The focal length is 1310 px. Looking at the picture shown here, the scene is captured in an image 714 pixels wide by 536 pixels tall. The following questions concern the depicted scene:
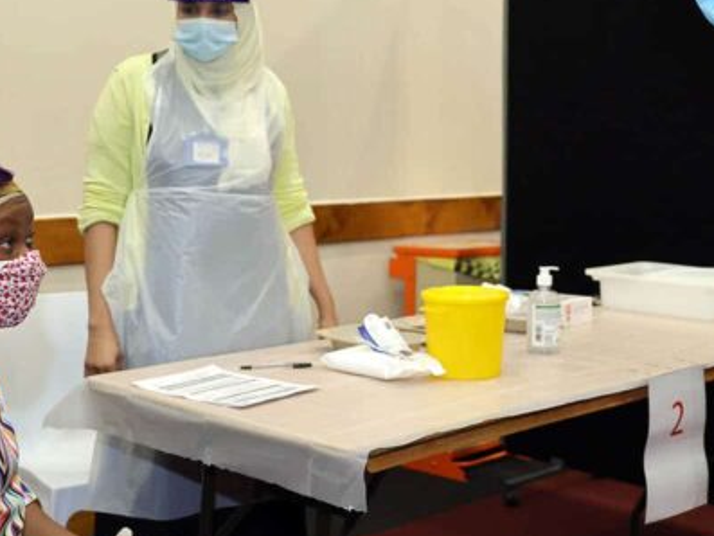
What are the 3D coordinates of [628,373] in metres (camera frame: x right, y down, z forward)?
(0.47, 0.18, 2.25)

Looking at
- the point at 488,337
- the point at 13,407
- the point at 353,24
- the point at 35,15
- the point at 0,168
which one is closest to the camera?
the point at 0,168

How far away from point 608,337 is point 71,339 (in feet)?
3.69

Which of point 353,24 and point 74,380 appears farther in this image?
point 353,24

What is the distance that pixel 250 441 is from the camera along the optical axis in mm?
1921

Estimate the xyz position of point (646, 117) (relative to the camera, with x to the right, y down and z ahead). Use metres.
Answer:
(0.81, -0.42, 3.63)

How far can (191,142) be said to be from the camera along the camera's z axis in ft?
8.76

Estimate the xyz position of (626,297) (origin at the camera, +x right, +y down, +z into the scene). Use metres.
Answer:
(0.62, 0.07, 2.99)

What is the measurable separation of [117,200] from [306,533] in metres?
0.80

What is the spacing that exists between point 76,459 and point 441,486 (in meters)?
1.62

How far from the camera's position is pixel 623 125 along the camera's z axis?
3698 mm

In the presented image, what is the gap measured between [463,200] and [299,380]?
8.13ft

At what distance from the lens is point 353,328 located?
2.69 metres

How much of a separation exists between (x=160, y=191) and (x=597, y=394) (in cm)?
103

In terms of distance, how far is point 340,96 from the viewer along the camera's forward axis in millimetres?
4195

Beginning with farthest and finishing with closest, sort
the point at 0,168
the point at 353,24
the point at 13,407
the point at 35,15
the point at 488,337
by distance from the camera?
the point at 353,24
the point at 35,15
the point at 13,407
the point at 488,337
the point at 0,168

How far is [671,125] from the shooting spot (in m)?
3.57

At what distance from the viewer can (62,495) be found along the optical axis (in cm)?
261

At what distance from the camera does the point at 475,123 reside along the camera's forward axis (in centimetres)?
470

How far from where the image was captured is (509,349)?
2492mm

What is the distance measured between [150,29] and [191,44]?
106 centimetres

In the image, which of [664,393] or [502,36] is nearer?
[664,393]
